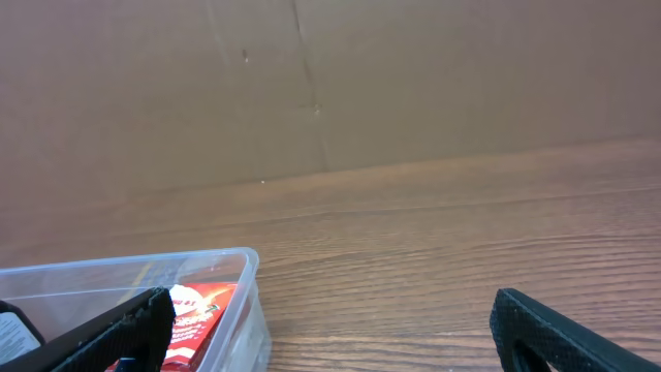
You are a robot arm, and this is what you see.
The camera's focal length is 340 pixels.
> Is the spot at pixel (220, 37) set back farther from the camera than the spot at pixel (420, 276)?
Yes.
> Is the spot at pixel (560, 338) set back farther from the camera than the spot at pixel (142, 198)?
No.
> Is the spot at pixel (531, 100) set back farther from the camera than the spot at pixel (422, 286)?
Yes.
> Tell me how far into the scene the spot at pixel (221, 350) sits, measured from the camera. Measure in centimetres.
About 19.8 cm.
